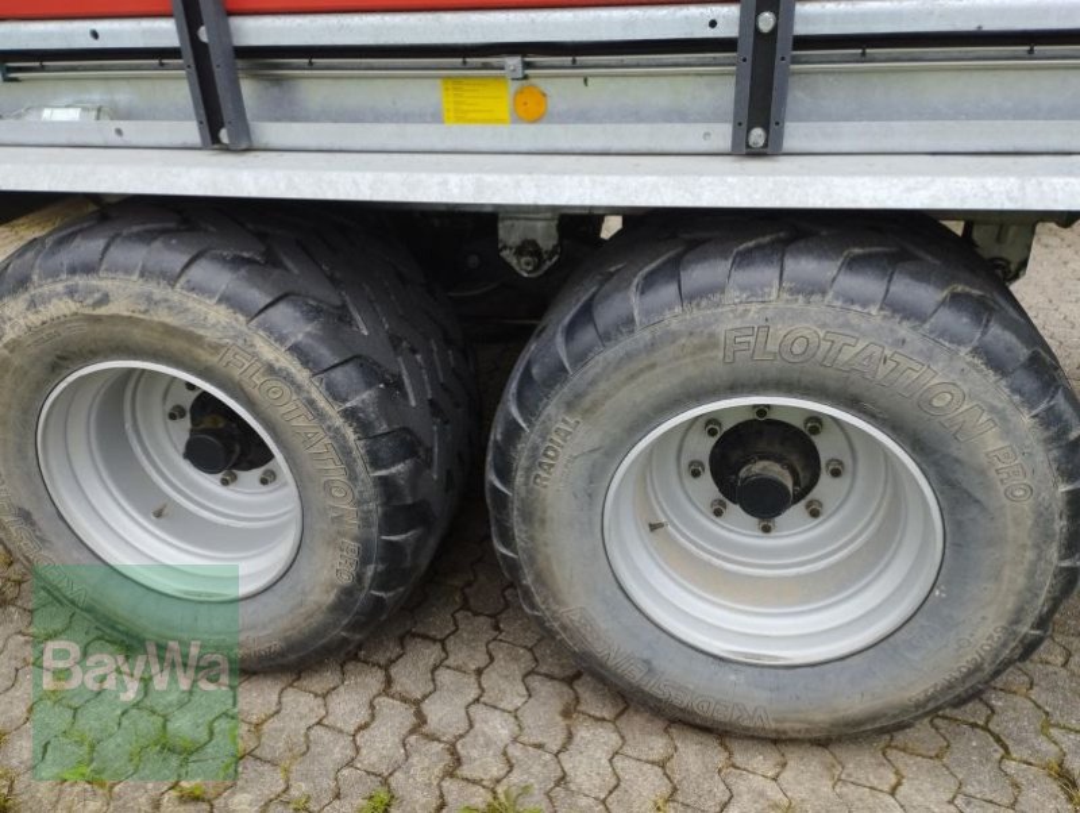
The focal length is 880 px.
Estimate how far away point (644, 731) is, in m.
2.219
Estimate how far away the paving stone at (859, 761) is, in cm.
213.3
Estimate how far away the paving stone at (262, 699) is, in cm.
236.9
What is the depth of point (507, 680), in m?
2.385
